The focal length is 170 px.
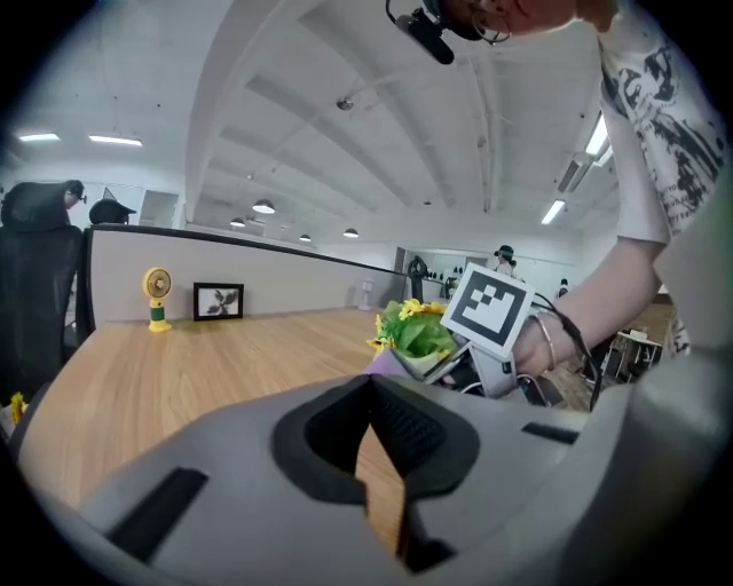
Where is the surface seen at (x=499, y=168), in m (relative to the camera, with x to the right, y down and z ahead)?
(2.599, -2.391, 2.445)

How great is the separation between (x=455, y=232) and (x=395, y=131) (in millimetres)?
3462

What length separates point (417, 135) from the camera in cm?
247.7

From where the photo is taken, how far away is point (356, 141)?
9.442ft

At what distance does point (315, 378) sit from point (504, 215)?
6.030 meters

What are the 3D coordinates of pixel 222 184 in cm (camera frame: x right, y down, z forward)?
(-405.3, -298.7, 354.0)

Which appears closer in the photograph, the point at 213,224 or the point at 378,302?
the point at 378,302

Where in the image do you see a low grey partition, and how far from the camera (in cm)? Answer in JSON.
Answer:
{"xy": [265, 255], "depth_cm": 54.6}

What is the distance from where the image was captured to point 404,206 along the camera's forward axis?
538.9cm

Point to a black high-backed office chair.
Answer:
(34, 287)

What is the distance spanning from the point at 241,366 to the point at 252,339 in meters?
0.126

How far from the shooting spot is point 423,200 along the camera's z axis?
189.24 inches

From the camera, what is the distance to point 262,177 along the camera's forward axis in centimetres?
371.3

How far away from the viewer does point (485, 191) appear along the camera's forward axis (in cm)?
328.3

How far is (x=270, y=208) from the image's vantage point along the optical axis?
327.3 centimetres

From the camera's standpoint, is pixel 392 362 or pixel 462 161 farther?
pixel 462 161

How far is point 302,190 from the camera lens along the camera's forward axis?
4.605 metres

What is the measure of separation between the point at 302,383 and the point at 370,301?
90.4cm

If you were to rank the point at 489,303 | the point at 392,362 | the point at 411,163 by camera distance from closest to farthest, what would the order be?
the point at 489,303
the point at 392,362
the point at 411,163
